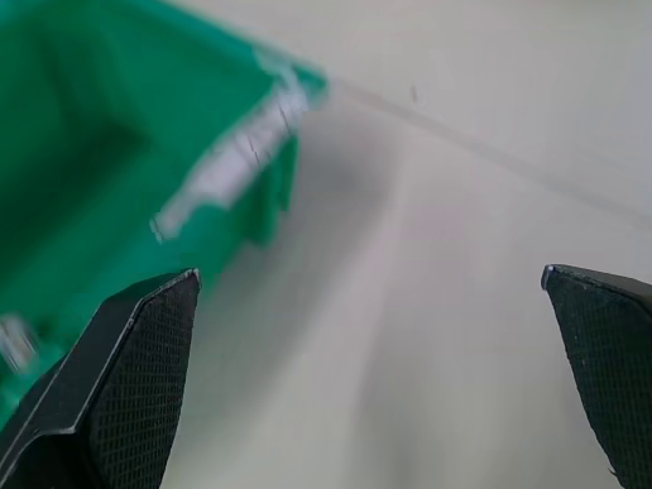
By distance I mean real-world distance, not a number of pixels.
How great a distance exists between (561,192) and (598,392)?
0.241 m

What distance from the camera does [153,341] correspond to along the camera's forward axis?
73 millimetres

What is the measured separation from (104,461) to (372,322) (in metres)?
0.186

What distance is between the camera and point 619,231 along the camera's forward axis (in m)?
0.292

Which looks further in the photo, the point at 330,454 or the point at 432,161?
the point at 432,161

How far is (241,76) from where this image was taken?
0.660 ft

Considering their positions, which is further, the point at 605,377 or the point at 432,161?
the point at 432,161

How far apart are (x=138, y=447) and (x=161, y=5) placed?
192 mm

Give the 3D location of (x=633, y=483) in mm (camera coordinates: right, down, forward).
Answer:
(46, 36, 76)

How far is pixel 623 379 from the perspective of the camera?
0.258 feet

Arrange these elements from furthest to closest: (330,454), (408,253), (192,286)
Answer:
(408,253), (330,454), (192,286)

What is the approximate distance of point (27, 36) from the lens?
20.9 cm

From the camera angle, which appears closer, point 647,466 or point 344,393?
point 647,466

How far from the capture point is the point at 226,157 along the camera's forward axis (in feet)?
0.540

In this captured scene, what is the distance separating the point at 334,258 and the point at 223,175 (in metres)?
0.103

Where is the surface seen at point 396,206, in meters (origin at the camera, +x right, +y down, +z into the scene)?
(0.038, -0.021, 0.277)

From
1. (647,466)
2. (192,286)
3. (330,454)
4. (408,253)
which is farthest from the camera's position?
(408,253)

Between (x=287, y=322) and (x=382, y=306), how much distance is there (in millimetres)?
47

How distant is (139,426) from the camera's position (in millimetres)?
67

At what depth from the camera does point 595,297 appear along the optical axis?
0.281 ft

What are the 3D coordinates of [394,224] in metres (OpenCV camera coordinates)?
(0.037, -0.011, 0.271)

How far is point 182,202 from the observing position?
0.509ft

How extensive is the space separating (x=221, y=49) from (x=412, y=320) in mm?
147
